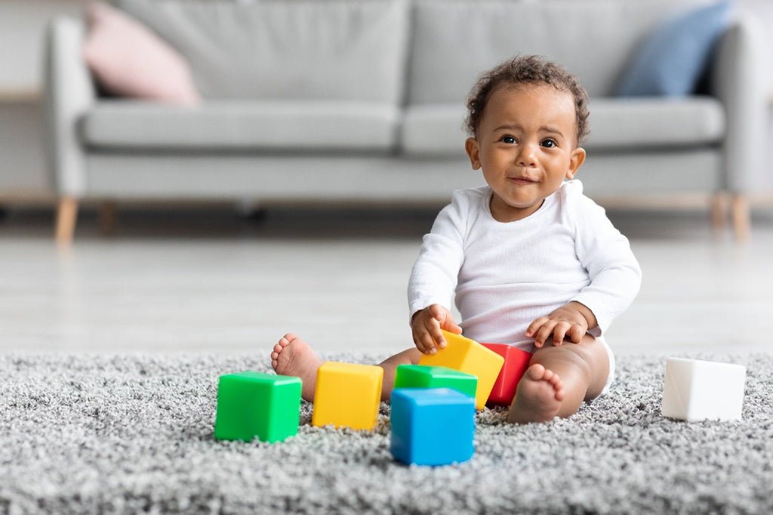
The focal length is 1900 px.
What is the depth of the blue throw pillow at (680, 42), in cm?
422.3
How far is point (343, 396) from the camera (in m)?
1.700
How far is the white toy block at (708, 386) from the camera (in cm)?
172.3
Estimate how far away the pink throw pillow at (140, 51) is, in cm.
445.2
